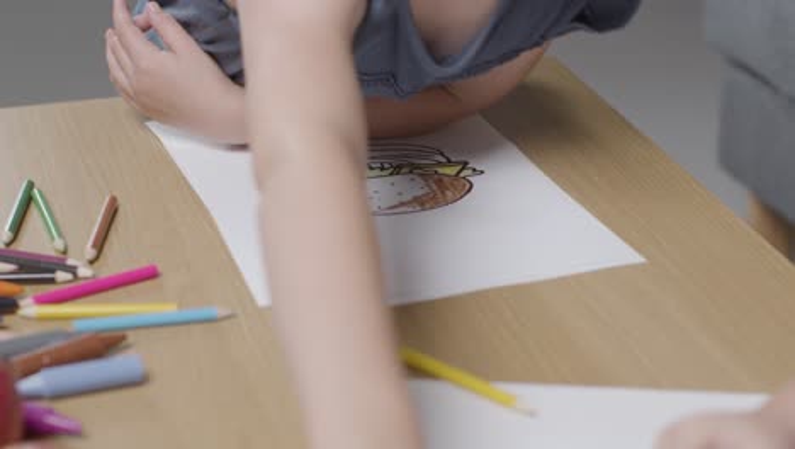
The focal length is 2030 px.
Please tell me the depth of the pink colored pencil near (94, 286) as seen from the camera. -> 112.2 cm
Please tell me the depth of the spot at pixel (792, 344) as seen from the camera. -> 108.0 cm
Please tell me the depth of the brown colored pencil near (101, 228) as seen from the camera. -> 118.2 cm
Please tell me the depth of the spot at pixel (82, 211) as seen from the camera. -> 121.2 cm
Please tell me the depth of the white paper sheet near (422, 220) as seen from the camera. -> 121.8 cm
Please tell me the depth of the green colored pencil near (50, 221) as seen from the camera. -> 119.1 cm
